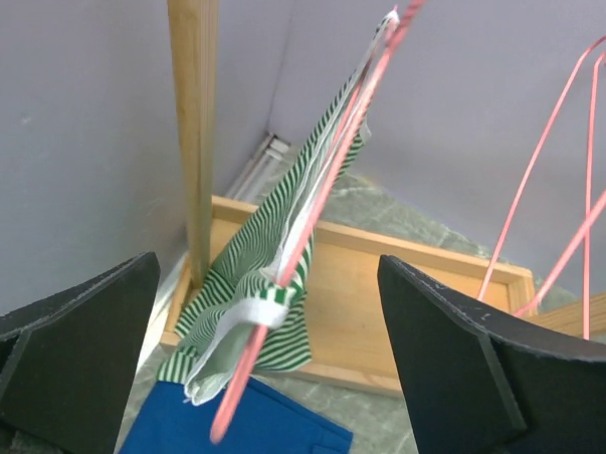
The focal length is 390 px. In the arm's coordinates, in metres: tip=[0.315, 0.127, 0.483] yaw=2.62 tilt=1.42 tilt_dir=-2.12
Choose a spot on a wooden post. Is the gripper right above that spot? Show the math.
Wooden post: at (192, 123)
Going straight down, the gripper lands at: (248, 310)
Error right in the picture: about -0.046 m
Error up in the picture: about 0.136 m
Picture right, in the arm's axes = (cos(yaw), sin(yaw)) = (cos(2.62), sin(2.62)) = (-0.867, 0.498)
Picture up, in the arm's axes = (-sin(yaw), cos(yaw)) = (-0.498, -0.867)
Move = error right * picture right + error up * picture up = -0.046 * (-0.867, 0.498) + 0.136 * (-0.498, -0.867) = (-0.028, -0.141) m
Goal = tip + move = (0.315, 0.127) + (-0.028, -0.141) = (0.287, -0.014) m
Length of the move = sqrt((-0.028)^2 + (-0.141)^2) = 0.144 m
Lined up (within 0.02 m)? 0.144 >= 0.02, so no
